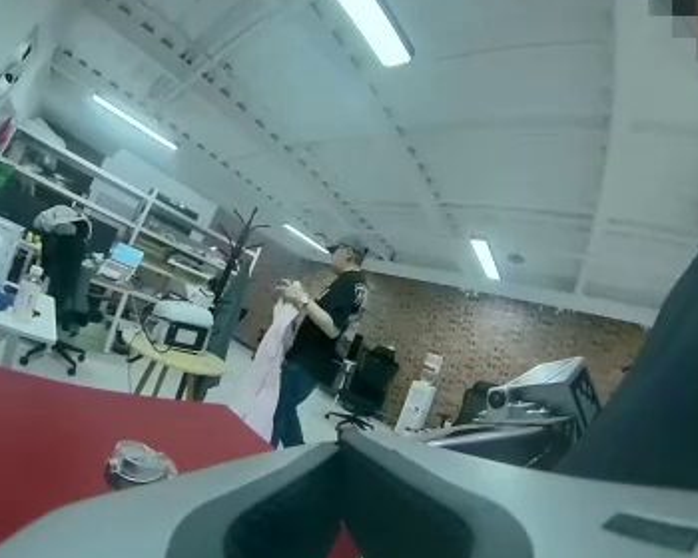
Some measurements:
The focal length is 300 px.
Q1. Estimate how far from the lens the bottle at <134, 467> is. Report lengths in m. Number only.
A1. 0.24

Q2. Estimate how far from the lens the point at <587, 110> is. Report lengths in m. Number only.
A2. 1.55

